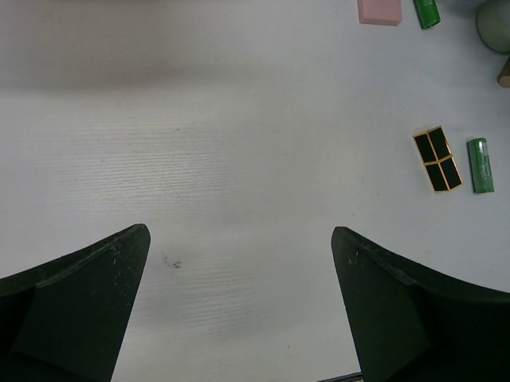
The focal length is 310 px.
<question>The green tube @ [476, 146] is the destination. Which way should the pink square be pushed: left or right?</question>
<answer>right</answer>
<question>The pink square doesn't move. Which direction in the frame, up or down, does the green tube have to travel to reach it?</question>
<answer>up</answer>
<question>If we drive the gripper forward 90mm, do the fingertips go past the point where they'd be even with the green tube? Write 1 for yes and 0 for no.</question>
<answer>0</answer>
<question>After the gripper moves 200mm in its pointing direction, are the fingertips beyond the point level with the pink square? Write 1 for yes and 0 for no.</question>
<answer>0</answer>
